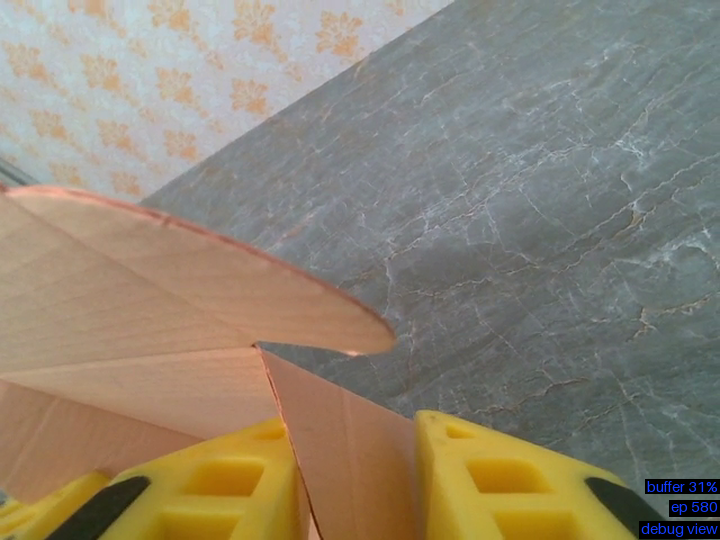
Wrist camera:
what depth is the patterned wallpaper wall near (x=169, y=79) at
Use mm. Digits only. 548
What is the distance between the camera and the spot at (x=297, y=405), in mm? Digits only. 76
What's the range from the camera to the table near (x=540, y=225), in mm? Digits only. 230
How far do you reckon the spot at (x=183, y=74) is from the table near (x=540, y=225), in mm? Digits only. 495
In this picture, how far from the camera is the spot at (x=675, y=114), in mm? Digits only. 219
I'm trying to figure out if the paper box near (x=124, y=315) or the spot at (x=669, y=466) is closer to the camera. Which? paper box near (x=124, y=315)
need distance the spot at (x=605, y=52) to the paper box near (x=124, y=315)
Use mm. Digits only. 312
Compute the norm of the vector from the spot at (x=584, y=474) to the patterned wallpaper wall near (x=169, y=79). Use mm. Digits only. 618
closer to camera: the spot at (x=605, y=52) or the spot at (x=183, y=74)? spot at (x=605, y=52)
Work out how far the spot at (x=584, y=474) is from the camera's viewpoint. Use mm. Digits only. 65
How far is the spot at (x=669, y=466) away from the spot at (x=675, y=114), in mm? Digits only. 171
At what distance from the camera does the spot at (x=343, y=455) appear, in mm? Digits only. 79
